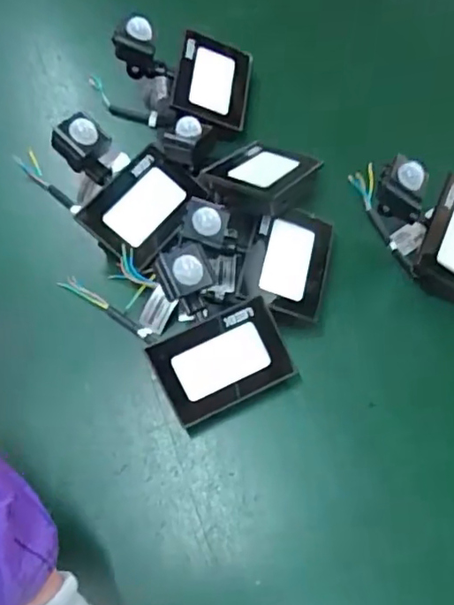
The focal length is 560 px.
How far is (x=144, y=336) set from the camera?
52.5 cm

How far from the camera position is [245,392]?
466 millimetres

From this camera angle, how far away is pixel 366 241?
54.4 cm

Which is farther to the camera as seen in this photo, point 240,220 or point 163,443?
point 240,220

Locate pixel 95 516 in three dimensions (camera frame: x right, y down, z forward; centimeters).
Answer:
(-11.0, 18.1, 45.9)

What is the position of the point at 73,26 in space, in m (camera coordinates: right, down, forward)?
(-0.188, -0.339, 0.806)

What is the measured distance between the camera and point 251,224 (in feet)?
1.760

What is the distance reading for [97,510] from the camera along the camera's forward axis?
459 mm

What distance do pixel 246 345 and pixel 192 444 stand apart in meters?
0.096

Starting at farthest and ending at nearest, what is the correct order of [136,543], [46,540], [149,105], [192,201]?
[149,105]
[192,201]
[136,543]
[46,540]

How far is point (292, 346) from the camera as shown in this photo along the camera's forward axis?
48.8 cm

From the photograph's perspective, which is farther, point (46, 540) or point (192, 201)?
point (192, 201)

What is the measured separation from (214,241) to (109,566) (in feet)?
0.949

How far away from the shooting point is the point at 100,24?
809mm

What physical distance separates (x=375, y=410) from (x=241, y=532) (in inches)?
6.11

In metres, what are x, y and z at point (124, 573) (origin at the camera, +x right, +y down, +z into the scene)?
(-0.087, 0.228, 0.449)

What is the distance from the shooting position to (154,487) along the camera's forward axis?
0.453 meters

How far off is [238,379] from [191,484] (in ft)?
0.315

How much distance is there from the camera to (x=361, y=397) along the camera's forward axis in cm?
47.1

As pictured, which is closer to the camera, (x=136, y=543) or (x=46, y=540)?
(x=46, y=540)

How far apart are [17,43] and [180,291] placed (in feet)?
1.652

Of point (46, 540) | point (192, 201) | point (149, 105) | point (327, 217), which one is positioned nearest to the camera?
point (46, 540)

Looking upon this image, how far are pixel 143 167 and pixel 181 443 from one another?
0.265m
